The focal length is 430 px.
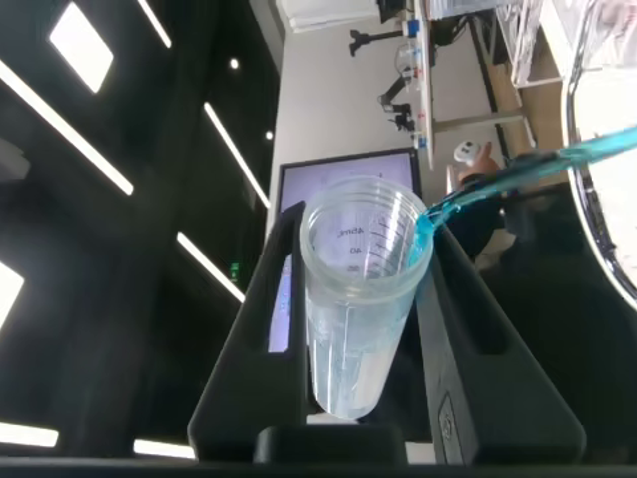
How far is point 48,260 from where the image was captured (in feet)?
11.060

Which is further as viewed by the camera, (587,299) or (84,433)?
(84,433)

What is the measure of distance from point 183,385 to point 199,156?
94.09 inches

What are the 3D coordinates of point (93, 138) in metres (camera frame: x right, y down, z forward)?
(-1.996, -0.890, 3.777)

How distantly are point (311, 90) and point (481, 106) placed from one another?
1.584m

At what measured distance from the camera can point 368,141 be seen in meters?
3.714

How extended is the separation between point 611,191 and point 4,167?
3924 mm

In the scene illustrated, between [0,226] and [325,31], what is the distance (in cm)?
345.2

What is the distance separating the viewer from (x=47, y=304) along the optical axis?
332.7 cm

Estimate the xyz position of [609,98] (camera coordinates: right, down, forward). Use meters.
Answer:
(0.206, -0.099, 0.299)

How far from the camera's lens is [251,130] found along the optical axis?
4903mm

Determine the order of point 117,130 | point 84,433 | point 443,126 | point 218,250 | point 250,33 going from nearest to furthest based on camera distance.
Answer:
point 443,126 → point 84,433 → point 117,130 → point 218,250 → point 250,33

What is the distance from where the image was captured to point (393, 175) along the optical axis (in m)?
3.310

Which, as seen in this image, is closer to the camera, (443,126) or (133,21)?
(443,126)

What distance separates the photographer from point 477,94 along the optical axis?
3.884m

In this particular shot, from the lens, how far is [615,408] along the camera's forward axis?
616 mm

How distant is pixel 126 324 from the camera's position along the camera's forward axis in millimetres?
3802
